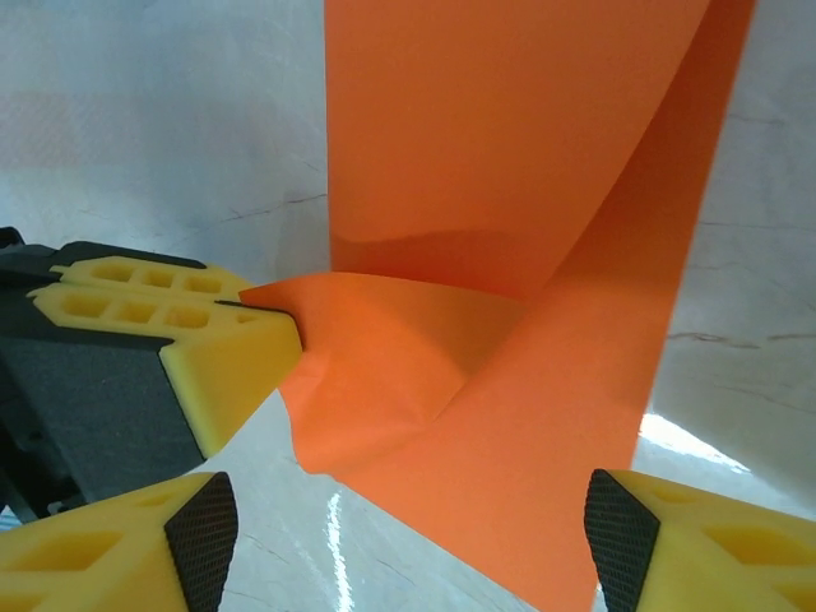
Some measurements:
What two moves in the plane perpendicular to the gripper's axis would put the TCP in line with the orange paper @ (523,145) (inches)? 1.0 in to the right, 2.2 in up
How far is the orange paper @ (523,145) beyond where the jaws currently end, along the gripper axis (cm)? 4.5 cm
